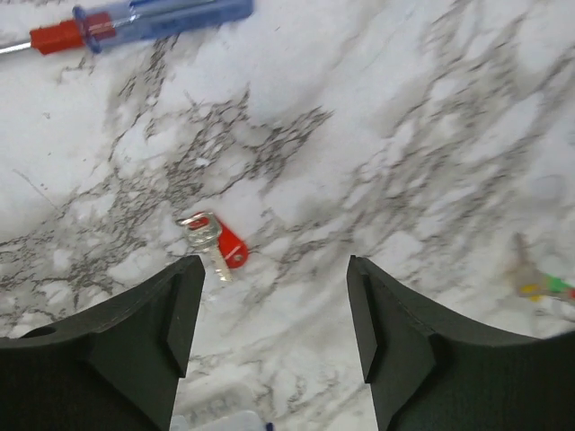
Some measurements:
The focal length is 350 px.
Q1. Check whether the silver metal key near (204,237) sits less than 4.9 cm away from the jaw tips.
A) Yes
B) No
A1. B

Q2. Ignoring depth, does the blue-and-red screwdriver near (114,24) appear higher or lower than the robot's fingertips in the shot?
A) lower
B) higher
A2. B

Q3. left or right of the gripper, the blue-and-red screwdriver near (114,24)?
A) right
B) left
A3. B

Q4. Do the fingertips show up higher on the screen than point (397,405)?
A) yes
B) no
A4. A

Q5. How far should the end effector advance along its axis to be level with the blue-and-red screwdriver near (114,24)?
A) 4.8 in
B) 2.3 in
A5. A

